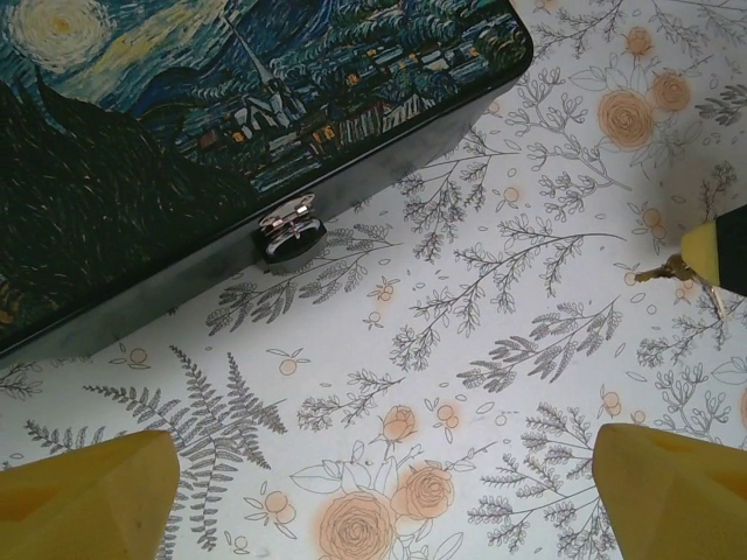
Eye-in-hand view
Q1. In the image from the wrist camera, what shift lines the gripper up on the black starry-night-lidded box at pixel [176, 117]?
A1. left: 7.2 cm, up: 5.5 cm

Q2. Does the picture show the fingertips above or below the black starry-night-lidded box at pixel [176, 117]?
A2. below

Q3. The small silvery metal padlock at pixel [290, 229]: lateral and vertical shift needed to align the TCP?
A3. left: 3.8 cm, up: 1.0 cm

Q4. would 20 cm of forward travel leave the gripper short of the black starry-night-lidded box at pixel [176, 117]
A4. no

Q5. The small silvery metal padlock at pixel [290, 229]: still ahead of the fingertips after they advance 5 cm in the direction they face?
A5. yes

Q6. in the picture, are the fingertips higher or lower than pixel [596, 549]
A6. higher

